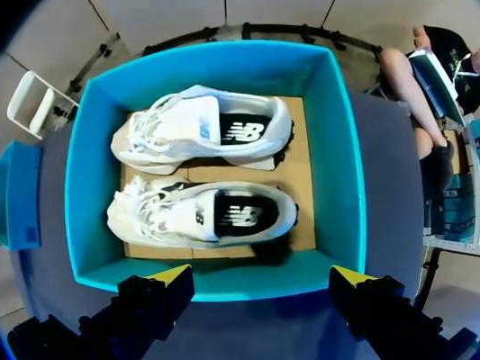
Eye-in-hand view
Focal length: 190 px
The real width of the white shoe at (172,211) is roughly 7.2 cm.
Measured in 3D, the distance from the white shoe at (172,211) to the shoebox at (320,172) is 21.6 cm.
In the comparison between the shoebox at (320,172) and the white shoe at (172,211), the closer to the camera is the white shoe.
